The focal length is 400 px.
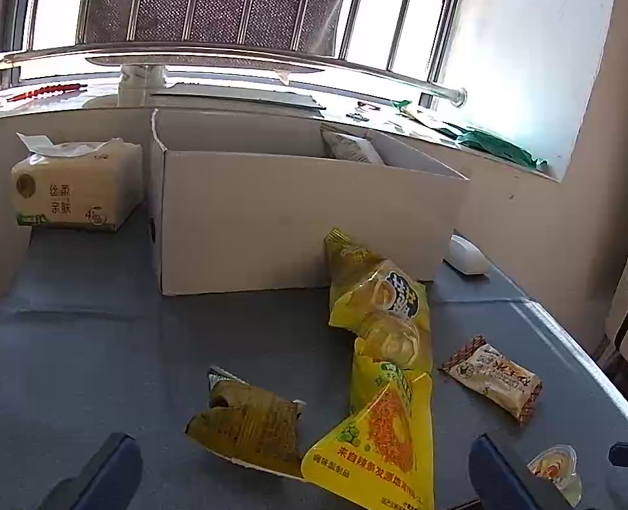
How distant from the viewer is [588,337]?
3.544ft

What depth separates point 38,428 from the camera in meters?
0.171

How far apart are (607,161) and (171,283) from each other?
3.053ft

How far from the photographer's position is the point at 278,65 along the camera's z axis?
2.931ft

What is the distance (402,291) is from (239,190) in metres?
0.142

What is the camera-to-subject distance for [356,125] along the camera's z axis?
1.808ft

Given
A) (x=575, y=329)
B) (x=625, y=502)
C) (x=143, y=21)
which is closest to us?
(x=625, y=502)

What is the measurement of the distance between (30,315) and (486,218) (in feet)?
2.345

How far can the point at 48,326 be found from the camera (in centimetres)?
24.4

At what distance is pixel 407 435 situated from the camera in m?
0.205

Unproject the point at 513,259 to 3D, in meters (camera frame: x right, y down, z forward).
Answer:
(0.425, -0.003, 0.775)

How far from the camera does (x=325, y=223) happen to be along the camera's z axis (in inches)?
13.06

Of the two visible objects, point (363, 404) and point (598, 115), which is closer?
point (363, 404)

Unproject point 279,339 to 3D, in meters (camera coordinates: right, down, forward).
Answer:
(-0.026, 0.062, 0.288)

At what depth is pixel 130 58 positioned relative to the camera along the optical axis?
77.3cm

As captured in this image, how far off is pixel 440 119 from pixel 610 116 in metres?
0.403

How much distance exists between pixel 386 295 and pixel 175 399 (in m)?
0.161

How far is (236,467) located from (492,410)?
19.4 cm

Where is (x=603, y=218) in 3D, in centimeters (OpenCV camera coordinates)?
(72.8, -12.6, 81.0)

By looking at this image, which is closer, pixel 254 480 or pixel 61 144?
pixel 254 480

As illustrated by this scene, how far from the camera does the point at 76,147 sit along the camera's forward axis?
1.245 feet

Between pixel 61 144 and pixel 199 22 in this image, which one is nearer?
pixel 61 144

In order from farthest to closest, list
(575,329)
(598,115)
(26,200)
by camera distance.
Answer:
(575,329), (598,115), (26,200)
